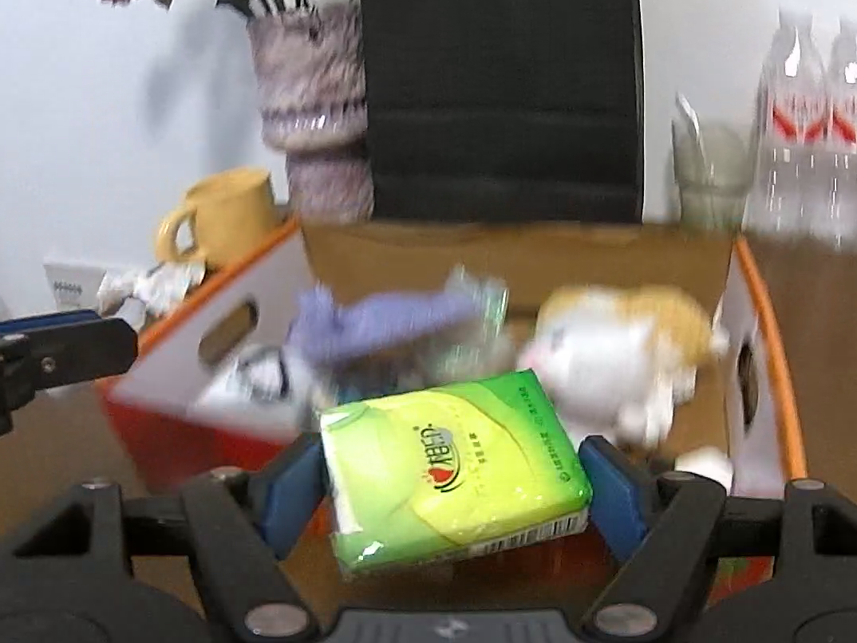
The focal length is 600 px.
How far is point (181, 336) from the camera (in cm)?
33.3
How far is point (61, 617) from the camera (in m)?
0.05
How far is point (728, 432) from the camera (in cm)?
30.3
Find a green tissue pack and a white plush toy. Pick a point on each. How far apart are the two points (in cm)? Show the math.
Green tissue pack: at (463, 470), depth ≈ 12.9 cm
White plush toy: at (614, 358), depth ≈ 25.6 cm
Offset across the image ≈ 7.0 cm
Depth offset = 25.6 - 12.9 = 12.7 cm
Straight-line distance = √(offset across the image² + depth offset²) = √(7.0² + 12.7²) = 14.5 cm
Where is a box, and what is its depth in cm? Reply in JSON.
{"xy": [742, 412], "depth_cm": 28.5}
